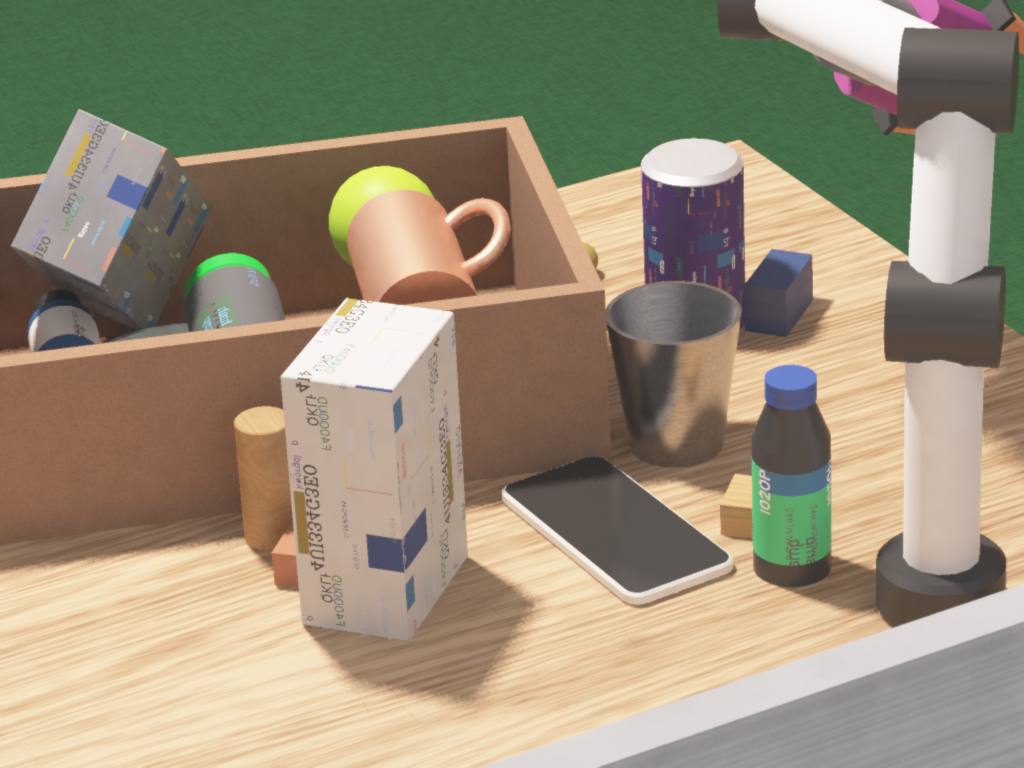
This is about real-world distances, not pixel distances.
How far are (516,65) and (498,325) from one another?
2.14 metres

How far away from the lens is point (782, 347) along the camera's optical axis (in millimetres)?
2328

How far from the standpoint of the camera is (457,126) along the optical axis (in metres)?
2.37

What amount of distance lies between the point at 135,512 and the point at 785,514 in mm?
401

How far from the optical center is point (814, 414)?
2033 mm

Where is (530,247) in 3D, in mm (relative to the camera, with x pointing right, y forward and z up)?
(12, 2327, 89)

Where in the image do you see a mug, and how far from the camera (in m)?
(418, 247), 2.177 m

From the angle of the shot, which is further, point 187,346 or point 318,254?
point 318,254

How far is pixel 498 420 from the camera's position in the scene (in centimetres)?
217.9

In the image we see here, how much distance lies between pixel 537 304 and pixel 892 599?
29.1cm

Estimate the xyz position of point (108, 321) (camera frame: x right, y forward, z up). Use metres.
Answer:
(-0.268, 2.373, 0.042)

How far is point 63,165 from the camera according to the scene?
217.8 centimetres

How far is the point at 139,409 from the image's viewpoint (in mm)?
2129

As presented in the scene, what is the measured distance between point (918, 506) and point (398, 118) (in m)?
2.21

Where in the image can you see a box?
(375, 468)

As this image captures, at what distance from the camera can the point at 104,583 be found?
2.11 meters

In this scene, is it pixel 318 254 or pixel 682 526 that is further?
pixel 318 254

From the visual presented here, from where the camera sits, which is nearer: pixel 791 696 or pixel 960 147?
pixel 791 696

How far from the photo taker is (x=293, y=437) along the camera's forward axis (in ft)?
6.56
